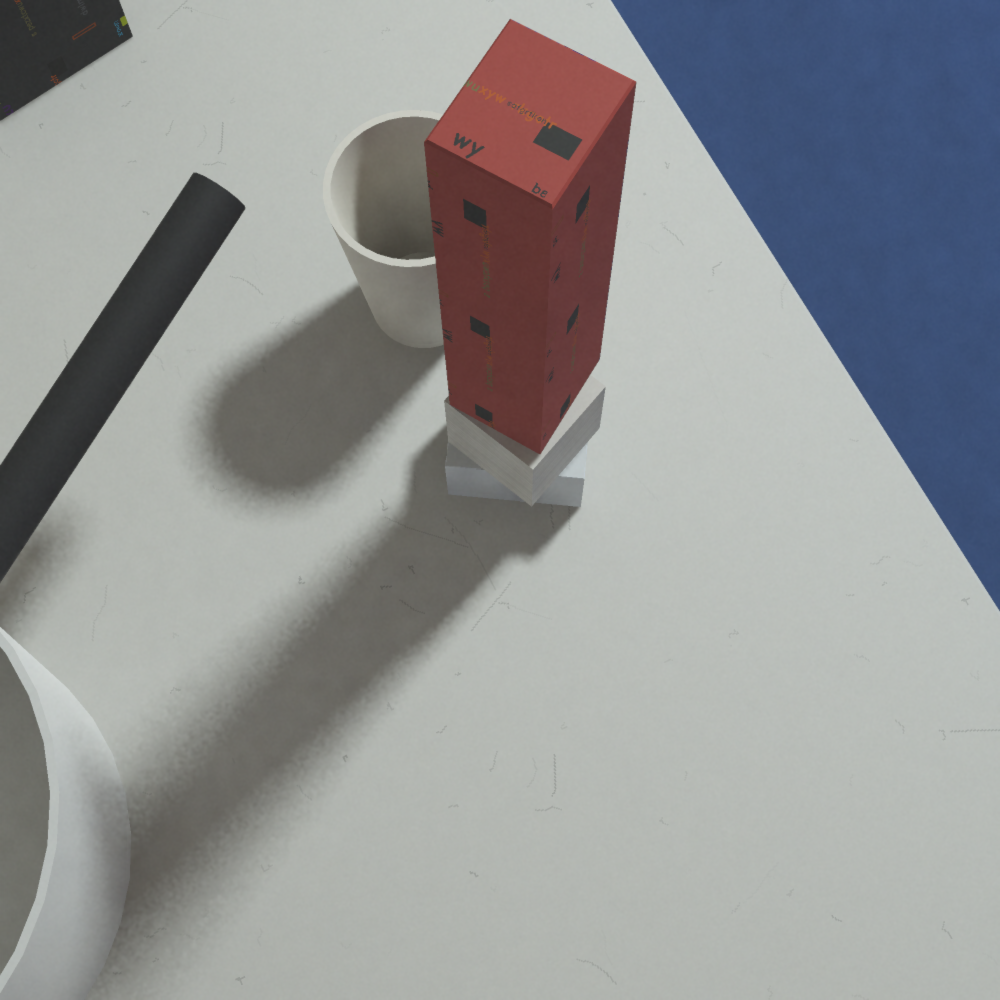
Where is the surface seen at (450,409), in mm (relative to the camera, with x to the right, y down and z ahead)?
(-19, -34, 595)

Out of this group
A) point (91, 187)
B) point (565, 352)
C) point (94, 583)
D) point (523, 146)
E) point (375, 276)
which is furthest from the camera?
point (91, 187)

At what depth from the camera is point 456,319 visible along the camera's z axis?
1.681 ft

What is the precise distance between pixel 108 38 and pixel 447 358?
293 millimetres

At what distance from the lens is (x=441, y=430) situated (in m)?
0.673

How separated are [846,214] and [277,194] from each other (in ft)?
1.531

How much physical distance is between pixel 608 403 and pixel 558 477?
0.062 meters

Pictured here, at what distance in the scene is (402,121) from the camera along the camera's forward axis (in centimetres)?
61.4

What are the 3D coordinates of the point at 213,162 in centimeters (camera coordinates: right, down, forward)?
(-13.1, -15.5, 71.6)

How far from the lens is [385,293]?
625mm

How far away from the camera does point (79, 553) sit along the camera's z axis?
656 mm

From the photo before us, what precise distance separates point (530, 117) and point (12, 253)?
14.34 inches

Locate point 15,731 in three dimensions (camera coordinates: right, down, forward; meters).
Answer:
(-0.195, 0.093, 0.628)

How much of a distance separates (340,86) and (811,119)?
406 mm

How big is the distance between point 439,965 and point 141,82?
42.1cm

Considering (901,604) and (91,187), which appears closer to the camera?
(901,604)

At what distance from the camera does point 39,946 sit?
509mm

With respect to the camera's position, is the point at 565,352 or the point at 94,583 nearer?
the point at 565,352

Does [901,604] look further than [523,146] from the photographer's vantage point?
Yes

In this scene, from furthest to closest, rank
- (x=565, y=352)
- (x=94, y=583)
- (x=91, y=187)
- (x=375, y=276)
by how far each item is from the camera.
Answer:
1. (x=91, y=187)
2. (x=94, y=583)
3. (x=375, y=276)
4. (x=565, y=352)

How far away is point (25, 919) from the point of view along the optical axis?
60.5cm

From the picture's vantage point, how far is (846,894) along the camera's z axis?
609 mm

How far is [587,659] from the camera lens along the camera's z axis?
64.0cm
